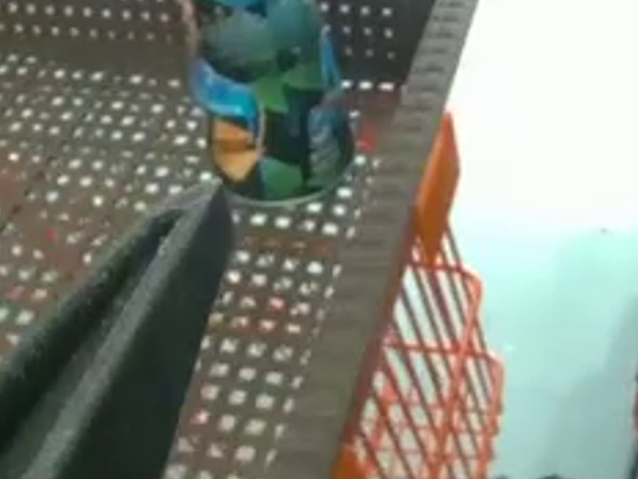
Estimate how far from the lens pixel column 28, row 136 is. 0.466 m.
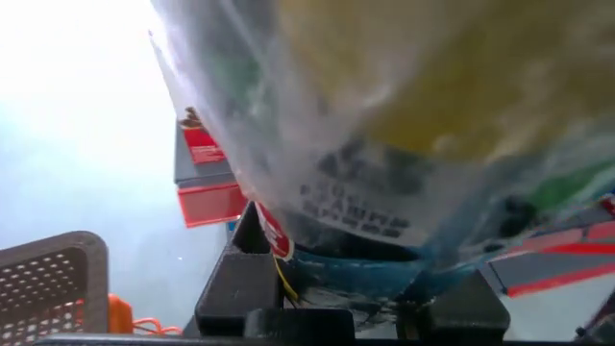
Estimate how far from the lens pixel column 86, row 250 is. 0.294 m.
